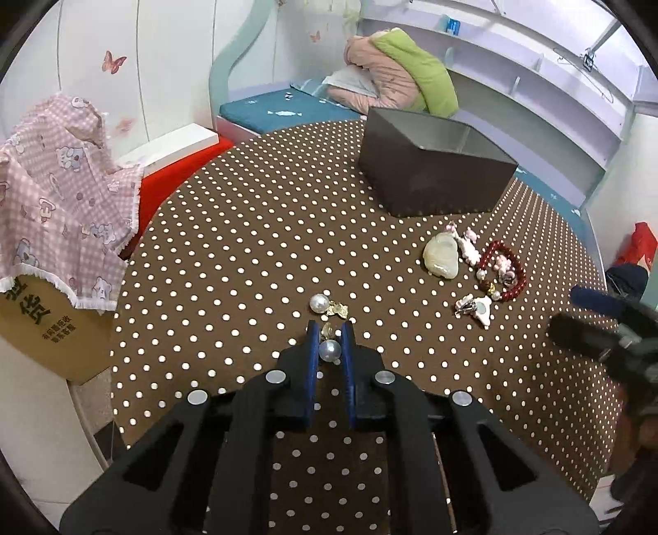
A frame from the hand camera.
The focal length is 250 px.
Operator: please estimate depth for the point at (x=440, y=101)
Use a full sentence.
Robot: Along the camera's viewing axis, the point at (x=440, y=101) is 40.6 in out.
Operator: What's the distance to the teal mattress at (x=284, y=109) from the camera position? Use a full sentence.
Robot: The camera sees the teal mattress at (x=284, y=109) at a depth of 42.8 in.
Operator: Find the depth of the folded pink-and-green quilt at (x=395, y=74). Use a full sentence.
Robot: The folded pink-and-green quilt at (x=395, y=74) has a depth from the camera of 37.7 in.
